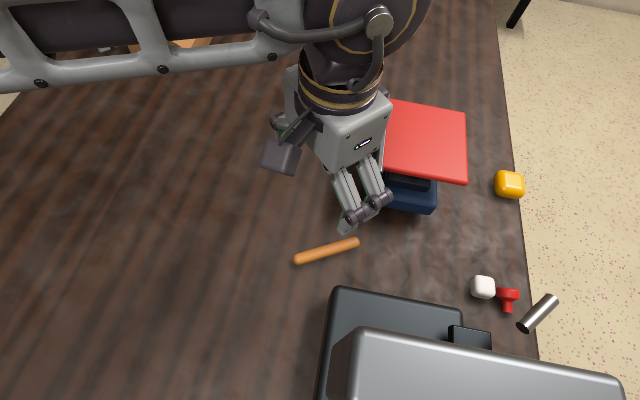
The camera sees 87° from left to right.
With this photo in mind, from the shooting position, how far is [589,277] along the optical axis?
147.8 centimetres

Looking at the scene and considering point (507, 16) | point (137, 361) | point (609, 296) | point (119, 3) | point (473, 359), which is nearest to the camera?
point (119, 3)

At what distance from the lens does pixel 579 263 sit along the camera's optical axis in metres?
1.506

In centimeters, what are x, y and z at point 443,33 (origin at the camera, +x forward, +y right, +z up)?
(82.9, 30.4, 41.0)

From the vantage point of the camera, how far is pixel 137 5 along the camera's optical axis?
151mm

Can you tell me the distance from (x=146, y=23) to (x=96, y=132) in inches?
21.70

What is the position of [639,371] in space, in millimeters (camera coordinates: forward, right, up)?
(1308, 1240, -666)

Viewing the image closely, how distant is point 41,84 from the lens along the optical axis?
0.171 metres

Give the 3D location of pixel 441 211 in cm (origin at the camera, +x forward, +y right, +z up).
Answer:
(58.9, 21.2, -2.0)

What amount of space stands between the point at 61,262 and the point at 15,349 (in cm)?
11.8

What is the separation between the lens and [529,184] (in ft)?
5.548

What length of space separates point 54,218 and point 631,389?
6.197 feet

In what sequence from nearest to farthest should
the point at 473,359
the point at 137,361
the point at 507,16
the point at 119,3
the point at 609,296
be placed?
the point at 119,3 < the point at 473,359 < the point at 137,361 < the point at 609,296 < the point at 507,16

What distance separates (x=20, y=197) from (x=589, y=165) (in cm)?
228.1

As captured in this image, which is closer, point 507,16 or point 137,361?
point 137,361

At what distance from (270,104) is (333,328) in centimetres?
44.6

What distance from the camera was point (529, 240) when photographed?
1540mm

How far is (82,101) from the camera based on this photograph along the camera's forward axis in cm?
63.7

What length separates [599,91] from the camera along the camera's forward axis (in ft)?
6.800

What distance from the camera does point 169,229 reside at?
532 millimetres

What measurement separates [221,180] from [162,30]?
0.425 metres

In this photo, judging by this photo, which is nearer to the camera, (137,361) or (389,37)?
(389,37)

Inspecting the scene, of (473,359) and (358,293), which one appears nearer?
(473,359)
